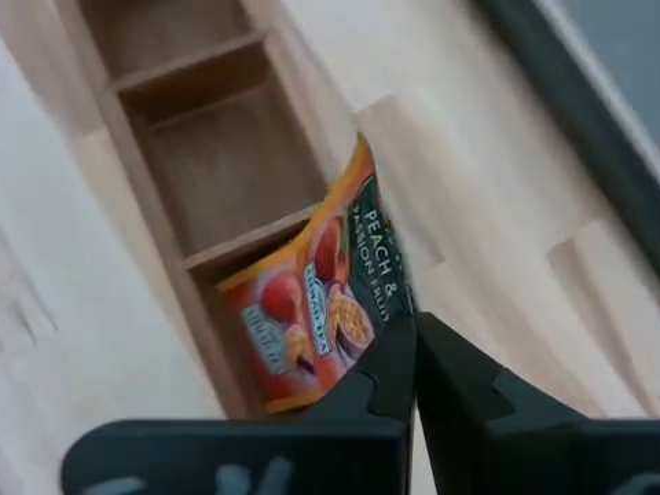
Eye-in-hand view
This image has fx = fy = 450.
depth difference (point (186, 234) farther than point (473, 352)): 13.3 cm
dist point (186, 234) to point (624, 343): 23.2 cm
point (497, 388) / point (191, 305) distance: 13.3 cm
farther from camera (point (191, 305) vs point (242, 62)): point (242, 62)
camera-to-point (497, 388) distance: 6.5 cm
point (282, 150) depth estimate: 22.4 cm
